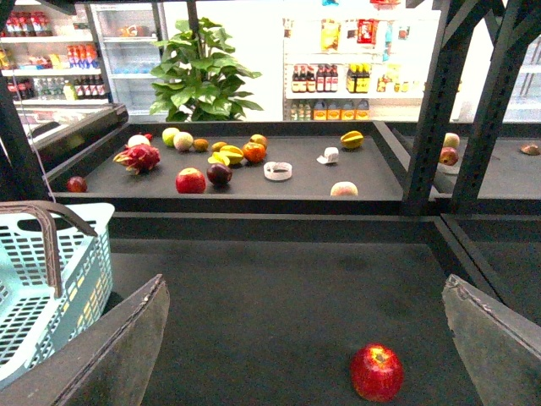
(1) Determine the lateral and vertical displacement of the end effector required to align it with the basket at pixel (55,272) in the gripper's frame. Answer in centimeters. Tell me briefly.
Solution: You'd move 28.9 cm left and 22.1 cm down.
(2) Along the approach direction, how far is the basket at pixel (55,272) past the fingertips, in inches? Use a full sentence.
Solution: The remaining forward travel before the fingers are even with the basket at pixel (55,272) is 10.1 in.
